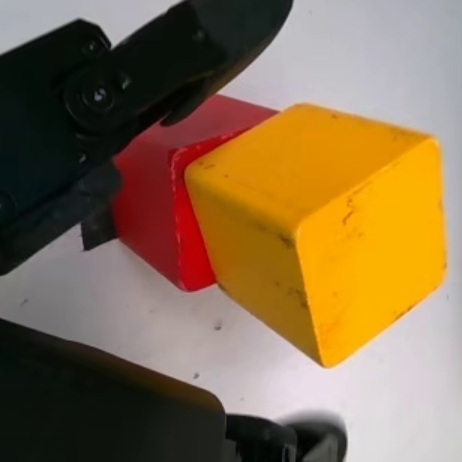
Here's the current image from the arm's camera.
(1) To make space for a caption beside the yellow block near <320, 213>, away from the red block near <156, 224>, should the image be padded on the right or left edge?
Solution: right
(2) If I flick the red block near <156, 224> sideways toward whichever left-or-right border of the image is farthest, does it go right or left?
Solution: right
